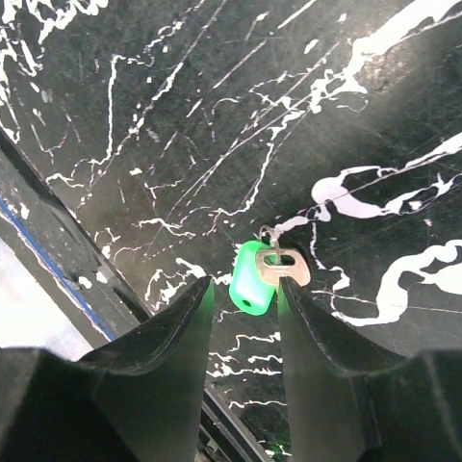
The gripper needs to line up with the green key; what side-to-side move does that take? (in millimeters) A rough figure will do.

right by 3

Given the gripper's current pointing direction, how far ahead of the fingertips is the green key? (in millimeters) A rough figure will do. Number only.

17

